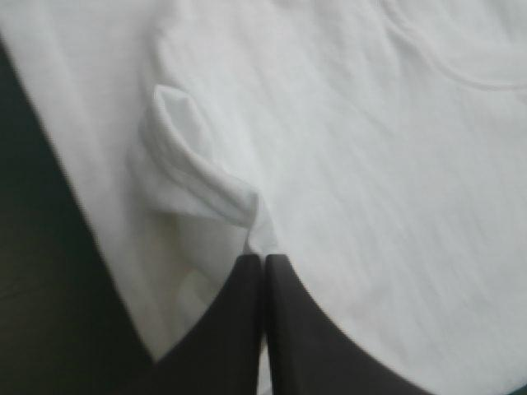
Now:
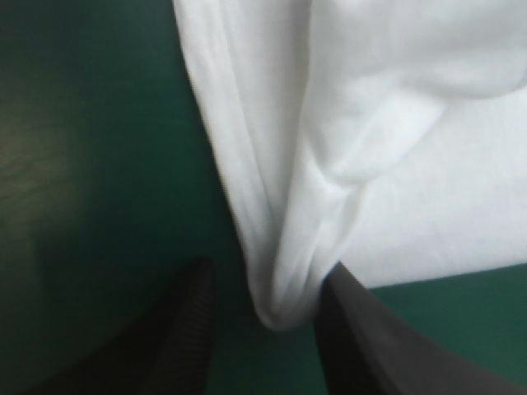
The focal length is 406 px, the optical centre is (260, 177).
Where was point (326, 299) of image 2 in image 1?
on the gripper
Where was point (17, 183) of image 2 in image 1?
out of view
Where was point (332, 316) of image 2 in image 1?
on the gripper
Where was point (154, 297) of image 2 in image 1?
on the gripper
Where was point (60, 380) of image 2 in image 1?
on the gripper
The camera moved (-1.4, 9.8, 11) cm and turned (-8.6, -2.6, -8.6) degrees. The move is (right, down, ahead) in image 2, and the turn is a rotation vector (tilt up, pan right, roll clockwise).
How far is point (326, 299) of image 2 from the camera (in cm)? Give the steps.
Match in image 1: it moves with the camera, so can't triangulate
Depth by eye: about 9.8 cm
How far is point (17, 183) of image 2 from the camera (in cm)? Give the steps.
Match in image 1: out of view, so can't triangulate
Depth by eye: about 10.5 cm
